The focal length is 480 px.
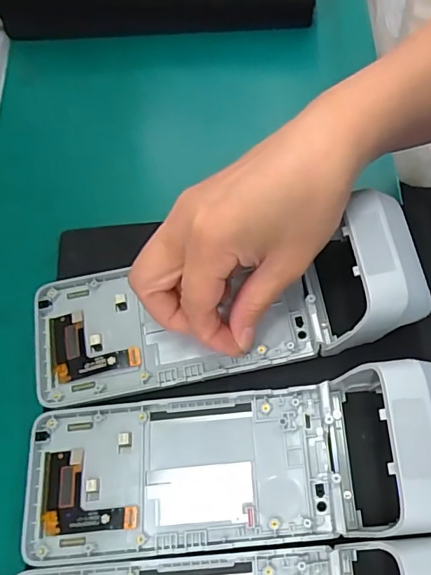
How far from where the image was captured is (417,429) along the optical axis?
0.654 feet

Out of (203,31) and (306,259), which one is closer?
(306,259)

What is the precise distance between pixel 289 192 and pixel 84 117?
0.277m

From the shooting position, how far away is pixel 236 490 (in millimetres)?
244

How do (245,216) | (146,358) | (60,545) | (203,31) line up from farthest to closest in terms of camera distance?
(203,31) → (146,358) → (60,545) → (245,216)

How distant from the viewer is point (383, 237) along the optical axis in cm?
25.0

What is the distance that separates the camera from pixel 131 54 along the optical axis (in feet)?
1.463

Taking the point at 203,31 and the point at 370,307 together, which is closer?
the point at 370,307

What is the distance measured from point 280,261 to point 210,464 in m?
0.116

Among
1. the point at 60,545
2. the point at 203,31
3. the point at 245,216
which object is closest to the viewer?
the point at 245,216

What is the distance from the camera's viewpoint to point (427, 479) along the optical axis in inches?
7.45

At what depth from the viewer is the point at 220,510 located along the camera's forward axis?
0.241 metres

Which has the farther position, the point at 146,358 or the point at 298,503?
the point at 146,358

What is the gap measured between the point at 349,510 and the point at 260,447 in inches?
2.31

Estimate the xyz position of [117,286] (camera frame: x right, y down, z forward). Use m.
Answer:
(-0.059, 0.002, 0.316)

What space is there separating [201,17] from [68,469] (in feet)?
1.181

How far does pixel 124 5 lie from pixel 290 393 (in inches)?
13.19

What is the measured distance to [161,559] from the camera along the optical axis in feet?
0.771

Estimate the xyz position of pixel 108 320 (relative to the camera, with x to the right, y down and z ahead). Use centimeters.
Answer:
(-6.4, 2.3, 30.7)

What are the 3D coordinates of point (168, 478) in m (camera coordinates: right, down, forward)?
(-0.025, 0.105, 0.255)

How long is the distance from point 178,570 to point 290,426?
9.4 cm

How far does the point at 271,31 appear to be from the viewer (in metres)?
0.429

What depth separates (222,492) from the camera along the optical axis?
245 millimetres
